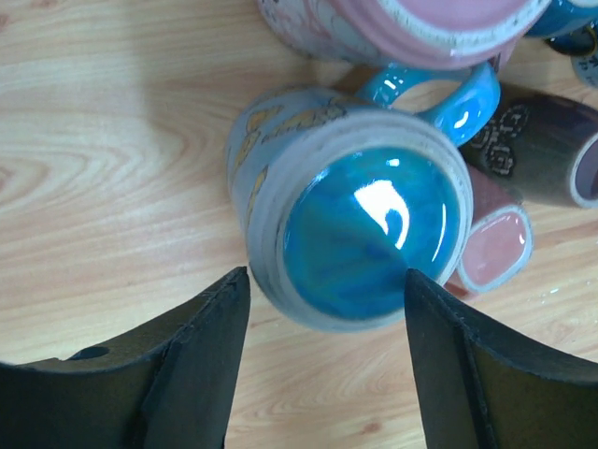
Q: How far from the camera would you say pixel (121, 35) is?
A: 19.6 cm
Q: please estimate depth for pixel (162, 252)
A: 24.1 cm
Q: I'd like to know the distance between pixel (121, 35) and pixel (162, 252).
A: 11.4 cm
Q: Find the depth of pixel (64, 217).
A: 22.1 cm
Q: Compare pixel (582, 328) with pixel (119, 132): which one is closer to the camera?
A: pixel (119, 132)
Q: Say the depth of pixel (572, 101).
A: 19.7 cm
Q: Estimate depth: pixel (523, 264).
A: 19.5 cm
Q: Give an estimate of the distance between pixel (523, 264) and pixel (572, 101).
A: 8.8 cm
